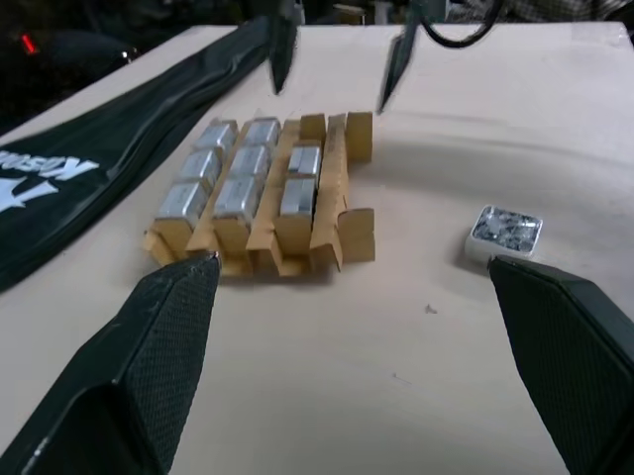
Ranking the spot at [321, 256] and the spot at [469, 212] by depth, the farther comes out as the spot at [469, 212].
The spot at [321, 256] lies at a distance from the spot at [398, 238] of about 7.0 centimeters.
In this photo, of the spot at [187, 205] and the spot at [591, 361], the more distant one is the spot at [187, 205].
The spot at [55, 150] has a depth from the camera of 40.8 centimeters.
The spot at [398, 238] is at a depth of 29.8 centimeters.
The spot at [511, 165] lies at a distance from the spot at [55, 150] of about 45.5 centimeters.
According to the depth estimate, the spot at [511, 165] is 34.7 centimeters from the camera.
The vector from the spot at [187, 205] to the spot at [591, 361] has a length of 26.8 centimeters.
